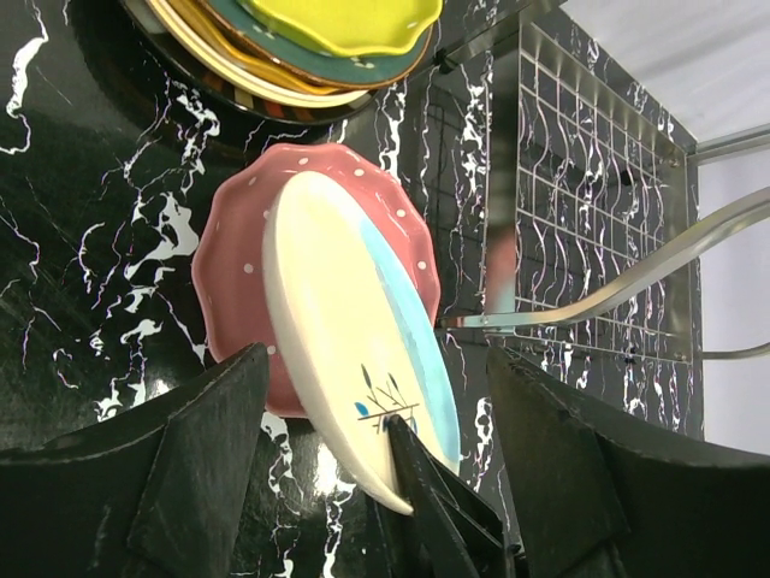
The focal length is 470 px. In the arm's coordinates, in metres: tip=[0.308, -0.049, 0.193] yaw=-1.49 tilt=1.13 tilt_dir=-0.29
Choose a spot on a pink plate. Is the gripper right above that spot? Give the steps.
Pink plate: pixel (229, 283)
Spot straight below the gripper: (306, 354)
Gap right in the image ≈ 0.011 m, after correcting for the viewing angle (in raw pixels, the point is left of the landing spot)
Gap up in the image ≈ 0.044 m
Image right, in the arm's axes = (cos(yaw), sin(yaw)) = (cos(-1.49), sin(-1.49)) = (0.081, -0.997)
Image up, in the arm's axes = (-sin(yaw), cos(yaw)) = (0.997, 0.081)
Move = gap right × image right + gap up × image up = 0.011 × (0.081, -0.997) + 0.044 × (0.997, 0.081) = (0.045, -0.007) m
Target = tip + move = (0.308, -0.049) + (0.045, -0.007) = (0.353, -0.056) m
Length of the move = √(0.045² + (-0.007)²) = 0.046 m
Lined up (within 0.02 m)? 0.046 ≥ 0.02, so no
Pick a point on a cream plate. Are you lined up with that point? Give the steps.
Cream plate: pixel (249, 83)
Spot straight below the gripper: (306, 354)
Gap right in the image ≈ 0.003 m
Gap up in the image ≈ 0.160 m
Image right, in the arm's axes = (cos(yaw), sin(yaw)) = (cos(-1.49), sin(-1.49)) = (0.081, -0.997)
Image up, in the arm's axes = (-sin(yaw), cos(yaw)) = (0.997, 0.081)
Move = gap right × image right + gap up × image up = 0.003 × (0.081, -0.997) + 0.160 × (0.997, 0.081) = (0.160, 0.010) m
Target = tip + move = (0.308, -0.049) + (0.160, 0.010) = (0.468, -0.039) m
Length of the move = √(0.160² + 0.010²) = 0.160 m
Lined up (within 0.02 m)? 0.160 ≥ 0.02, so no
